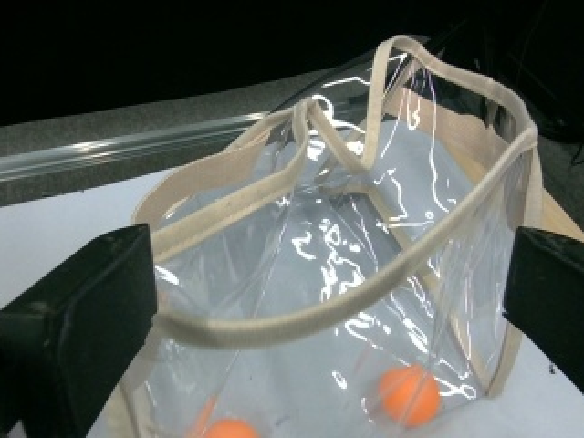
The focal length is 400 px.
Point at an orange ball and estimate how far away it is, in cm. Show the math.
Pixel: (409, 389)
Opposite edges: (382, 405), (436, 387)
Span in pixels = sqrt((436 - 382)^2 + (405 - 387)^2) = 57 px
Actual span: about 4.2 cm
Distance = focal length * actual span / span in pixels = 400 * 4.2 / 57 = 29.5 cm
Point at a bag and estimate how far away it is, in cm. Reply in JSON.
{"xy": [333, 229], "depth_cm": 37.1}
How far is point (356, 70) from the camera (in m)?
0.301
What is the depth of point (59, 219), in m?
0.352
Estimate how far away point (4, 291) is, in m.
0.314
